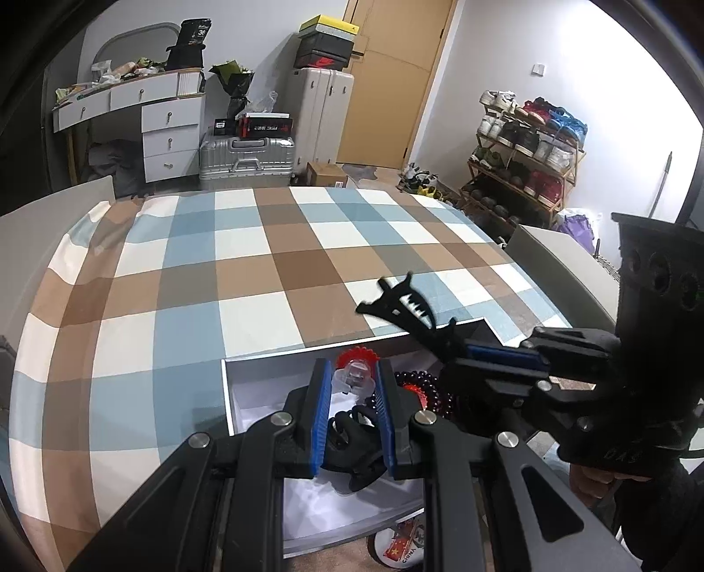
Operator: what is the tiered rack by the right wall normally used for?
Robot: it's used for storing shoes neatly off the floor.
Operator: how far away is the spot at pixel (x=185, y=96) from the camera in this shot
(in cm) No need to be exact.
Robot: approximately 89 centimeters
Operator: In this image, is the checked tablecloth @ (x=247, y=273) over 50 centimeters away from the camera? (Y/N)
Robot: N
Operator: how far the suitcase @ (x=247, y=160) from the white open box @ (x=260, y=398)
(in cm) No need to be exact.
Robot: approximately 128 centimeters
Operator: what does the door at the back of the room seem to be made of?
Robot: wood
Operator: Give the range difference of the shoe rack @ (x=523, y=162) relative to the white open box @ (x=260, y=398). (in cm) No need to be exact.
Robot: approximately 106 centimeters
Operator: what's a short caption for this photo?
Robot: gripper over a box of small items
